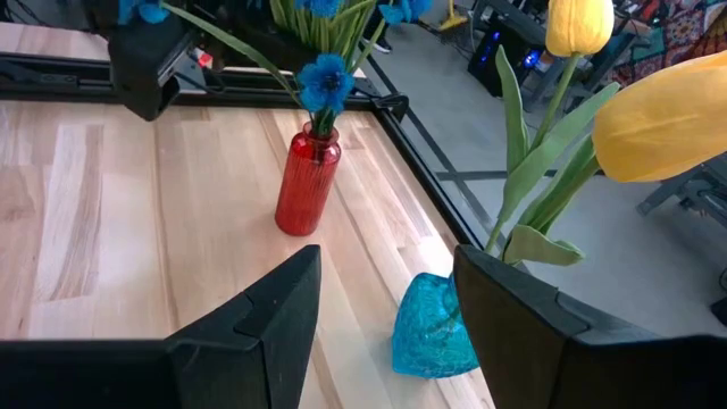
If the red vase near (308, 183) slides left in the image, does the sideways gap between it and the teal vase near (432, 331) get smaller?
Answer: No
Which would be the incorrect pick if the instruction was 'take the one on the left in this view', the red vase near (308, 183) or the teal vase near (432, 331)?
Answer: The teal vase
